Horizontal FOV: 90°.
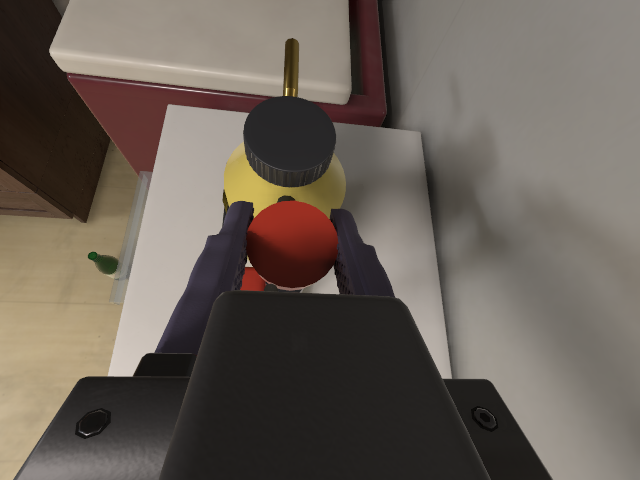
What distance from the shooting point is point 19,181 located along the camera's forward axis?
0.920 metres

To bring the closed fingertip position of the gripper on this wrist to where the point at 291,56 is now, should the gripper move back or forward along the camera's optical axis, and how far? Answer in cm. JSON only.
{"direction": "forward", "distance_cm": 12.3}

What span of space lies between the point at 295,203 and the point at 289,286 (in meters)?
0.038

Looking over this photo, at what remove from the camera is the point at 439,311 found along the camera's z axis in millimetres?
413

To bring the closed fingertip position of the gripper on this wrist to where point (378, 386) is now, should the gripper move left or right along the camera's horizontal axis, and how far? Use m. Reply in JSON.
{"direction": "right", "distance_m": 0.022}

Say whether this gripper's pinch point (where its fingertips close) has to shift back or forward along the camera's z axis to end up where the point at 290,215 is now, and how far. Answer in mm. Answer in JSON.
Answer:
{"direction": "back", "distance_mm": 27}

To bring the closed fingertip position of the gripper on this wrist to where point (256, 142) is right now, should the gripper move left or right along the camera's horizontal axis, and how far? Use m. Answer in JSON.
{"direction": "left", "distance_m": 0.029}

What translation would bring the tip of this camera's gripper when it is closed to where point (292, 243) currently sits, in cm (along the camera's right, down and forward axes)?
(0.3, 1.2, -3.1)

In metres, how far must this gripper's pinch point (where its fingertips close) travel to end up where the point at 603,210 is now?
0.221

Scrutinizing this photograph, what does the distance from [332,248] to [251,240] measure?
0.114 feet

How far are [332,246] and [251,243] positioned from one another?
0.035 metres

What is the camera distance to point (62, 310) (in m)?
1.133

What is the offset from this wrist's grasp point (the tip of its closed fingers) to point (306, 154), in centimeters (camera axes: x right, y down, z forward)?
(0.6, -4.9, 5.5)

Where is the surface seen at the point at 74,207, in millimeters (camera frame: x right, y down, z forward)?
(-906, -120, 1172)

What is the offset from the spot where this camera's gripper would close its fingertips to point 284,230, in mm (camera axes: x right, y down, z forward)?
(0, 7, -29)

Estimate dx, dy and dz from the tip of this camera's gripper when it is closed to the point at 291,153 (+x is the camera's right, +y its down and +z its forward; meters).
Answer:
(-0.005, -0.049, 0.053)

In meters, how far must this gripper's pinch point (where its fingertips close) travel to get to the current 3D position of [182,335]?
0.096

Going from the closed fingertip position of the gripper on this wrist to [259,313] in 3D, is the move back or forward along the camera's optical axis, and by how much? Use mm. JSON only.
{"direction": "back", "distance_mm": 122}

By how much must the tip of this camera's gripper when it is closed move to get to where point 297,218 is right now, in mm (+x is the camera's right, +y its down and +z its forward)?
(5, 1, -27)

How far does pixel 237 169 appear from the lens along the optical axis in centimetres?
26.2
